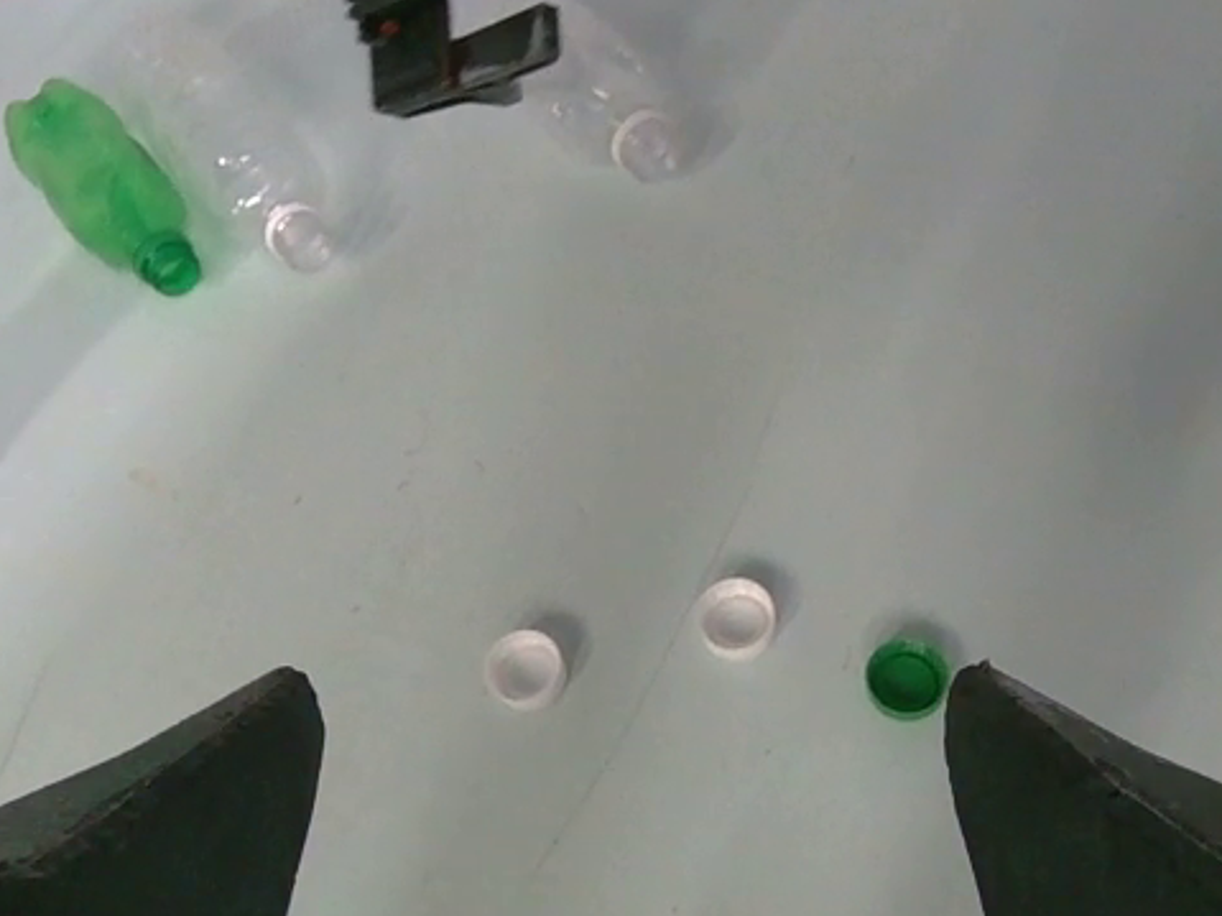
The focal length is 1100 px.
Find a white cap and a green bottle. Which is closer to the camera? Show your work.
White cap: pixel (733, 613), depth ≈ 43.8 cm
Green bottle: pixel (110, 192), depth ≈ 56.5 cm
Depths: 43.8 < 56.5
Closer: white cap
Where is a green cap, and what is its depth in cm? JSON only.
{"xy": [906, 669], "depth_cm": 41.5}
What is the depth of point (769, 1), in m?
0.599
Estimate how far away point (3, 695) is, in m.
0.500
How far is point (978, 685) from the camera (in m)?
0.135
